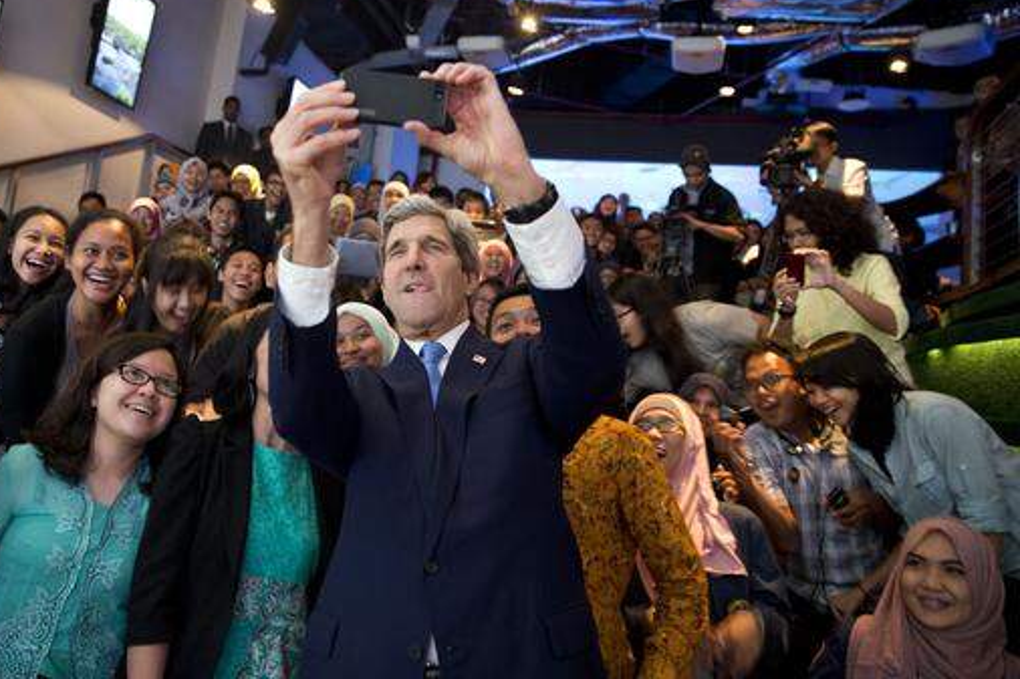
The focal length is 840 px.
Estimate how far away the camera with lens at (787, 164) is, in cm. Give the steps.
Opposite edges: (790, 129), (790, 191)
Real size ≈ 32.5 cm
Apparent size = 191 − 129 = 62 px
Depth = focal length × real size ÷ apparent size = 840 × 32.5 ÷ 62 = 440.3 cm
